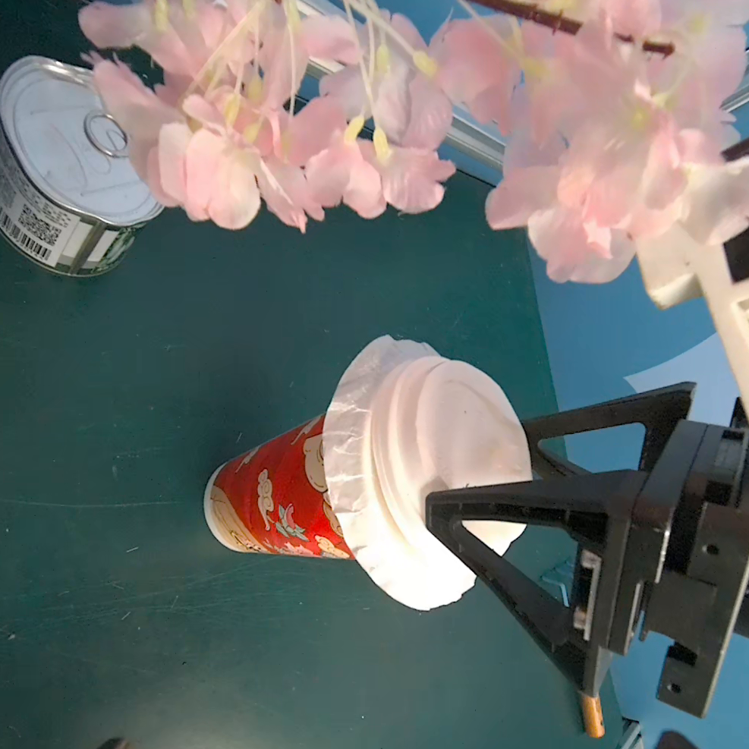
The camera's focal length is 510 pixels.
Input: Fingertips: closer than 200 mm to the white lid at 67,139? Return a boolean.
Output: False
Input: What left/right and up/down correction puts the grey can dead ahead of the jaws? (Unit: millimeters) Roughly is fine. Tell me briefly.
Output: Move 151 mm left and 79 mm up.
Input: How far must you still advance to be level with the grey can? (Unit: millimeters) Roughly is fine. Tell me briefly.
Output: Estimated 197 mm.
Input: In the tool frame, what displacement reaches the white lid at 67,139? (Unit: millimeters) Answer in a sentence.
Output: The gripper should go 153 mm left, 102 mm up and 212 mm forward.
